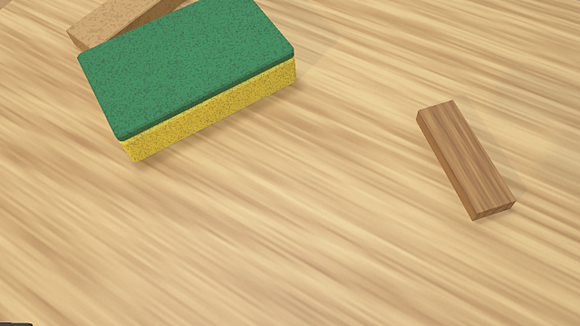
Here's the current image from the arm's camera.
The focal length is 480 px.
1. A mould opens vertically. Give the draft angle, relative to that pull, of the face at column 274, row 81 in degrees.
0
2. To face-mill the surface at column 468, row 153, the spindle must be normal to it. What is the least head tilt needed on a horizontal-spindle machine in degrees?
90
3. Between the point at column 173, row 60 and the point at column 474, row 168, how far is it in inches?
7
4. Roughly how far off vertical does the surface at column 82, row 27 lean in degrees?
90
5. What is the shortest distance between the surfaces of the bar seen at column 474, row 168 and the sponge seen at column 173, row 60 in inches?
3
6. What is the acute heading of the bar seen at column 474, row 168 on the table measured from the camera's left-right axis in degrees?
73
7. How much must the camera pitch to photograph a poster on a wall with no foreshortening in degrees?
59
